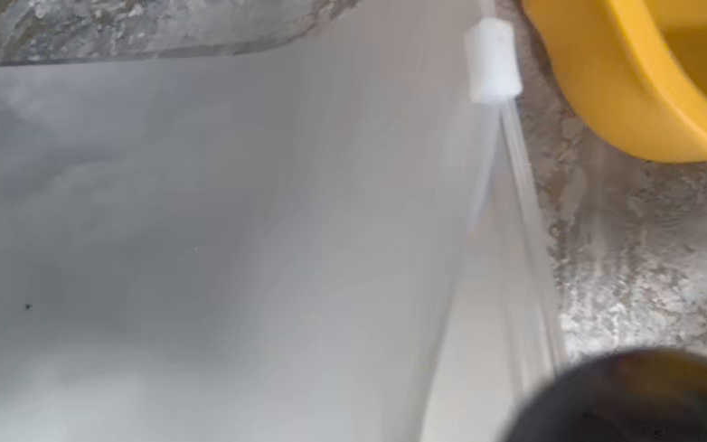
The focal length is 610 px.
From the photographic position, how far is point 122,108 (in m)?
0.186

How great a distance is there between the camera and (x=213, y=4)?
19.1 centimetres

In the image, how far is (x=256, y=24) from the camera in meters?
0.192

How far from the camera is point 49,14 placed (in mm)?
185

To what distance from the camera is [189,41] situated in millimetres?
189

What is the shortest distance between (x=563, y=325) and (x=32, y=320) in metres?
0.161

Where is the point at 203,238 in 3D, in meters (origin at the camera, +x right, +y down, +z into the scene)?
(-0.044, 0.004, 0.187)

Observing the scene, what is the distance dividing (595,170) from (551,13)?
0.057m

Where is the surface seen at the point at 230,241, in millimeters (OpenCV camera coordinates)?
(-37, 5, 188)

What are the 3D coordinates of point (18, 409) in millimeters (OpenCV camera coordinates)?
(-91, 48, 178)

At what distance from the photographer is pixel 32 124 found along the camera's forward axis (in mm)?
183

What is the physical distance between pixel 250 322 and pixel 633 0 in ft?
0.434

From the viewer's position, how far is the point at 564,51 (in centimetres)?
17.6

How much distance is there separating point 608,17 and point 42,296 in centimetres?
16.6

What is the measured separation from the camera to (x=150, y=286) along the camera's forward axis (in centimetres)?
18.4

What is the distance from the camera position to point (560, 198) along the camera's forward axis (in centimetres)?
20.1

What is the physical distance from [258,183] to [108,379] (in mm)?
67

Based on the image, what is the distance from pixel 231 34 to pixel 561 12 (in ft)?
0.329
